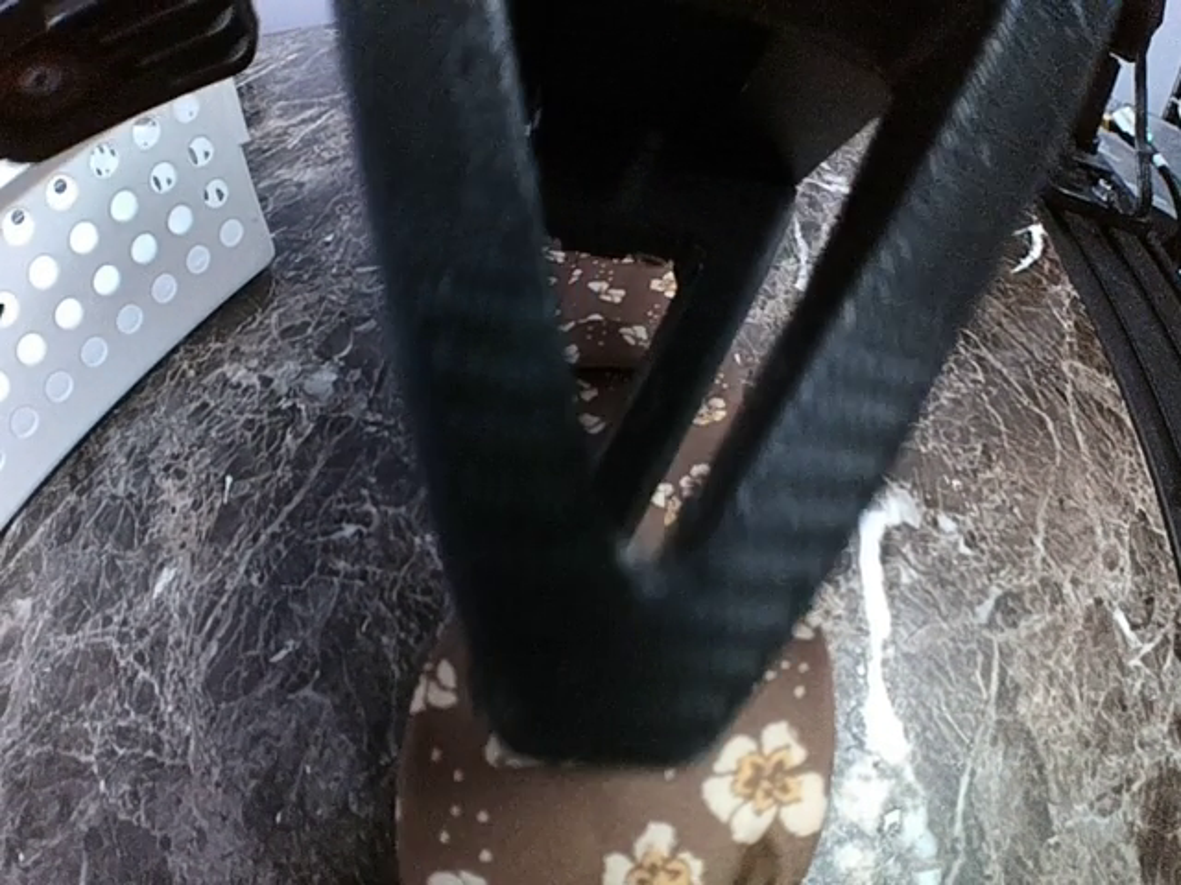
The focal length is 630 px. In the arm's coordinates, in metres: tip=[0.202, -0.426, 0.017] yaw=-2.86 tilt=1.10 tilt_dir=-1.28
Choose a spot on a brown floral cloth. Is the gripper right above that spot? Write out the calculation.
Brown floral cloth: pixel (691, 834)
Going straight down, the gripper lands at: (589, 780)
Offset right in the image ~ 0.010 m
Offset up in the image ~ -0.012 m
Image right, in the arm's axes = (cos(yaw), sin(yaw)) = (cos(-2.86), sin(-2.86)) = (-0.961, -0.278)
Image up, in the arm's axes = (-sin(yaw), cos(yaw)) = (0.278, -0.961)
Move = offset right * image right + offset up * image up = 0.010 * (-0.961, -0.278) + (-0.012) * (0.278, -0.961) = (-0.013, 0.009) m
Target = tip + move = (0.202, -0.426) + (-0.013, 0.009) = (0.189, -0.417) m
Distance to move = sqrt((-0.013)**2 + 0.009**2) = 0.016 m
Lined up (within 0.02 m)? 0.016 < 0.02, so yes
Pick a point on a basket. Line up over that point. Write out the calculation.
Basket: pixel (133, 231)
Going straight down, the gripper lands at: (589, 780)
Offset right in the image ~ -0.125 m
Offset up in the image ~ 0.123 m
Image right, in the arm's axes = (cos(yaw), sin(yaw)) = (cos(-2.86), sin(-2.86)) = (-0.961, -0.278)
Image up, in the arm's axes = (-sin(yaw), cos(yaw)) = (0.278, -0.961)
Move = offset right * image right + offset up * image up = -0.125 * (-0.961, -0.278) + 0.123 * (0.278, -0.961) = (0.154, -0.083) m
Target = tip + move = (0.202, -0.426) + (0.154, -0.083) = (0.356, -0.509) m
Distance to move = sqrt(0.154**2 + (-0.083)**2) = 0.175 m
Lined up before moving (within 0.02 m)? 0.175 >= 0.02, so no
